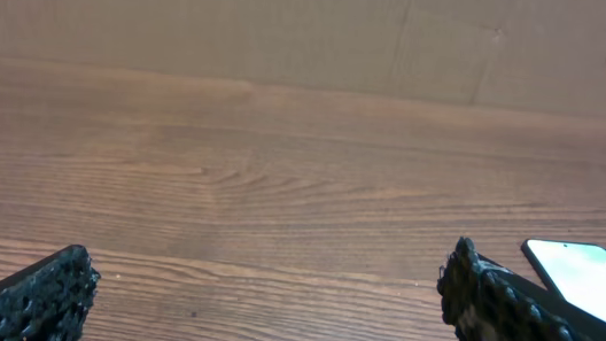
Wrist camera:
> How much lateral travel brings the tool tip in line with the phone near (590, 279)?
right by 10.3 inches
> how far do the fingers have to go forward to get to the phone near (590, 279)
6.0 inches
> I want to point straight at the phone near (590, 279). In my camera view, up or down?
down
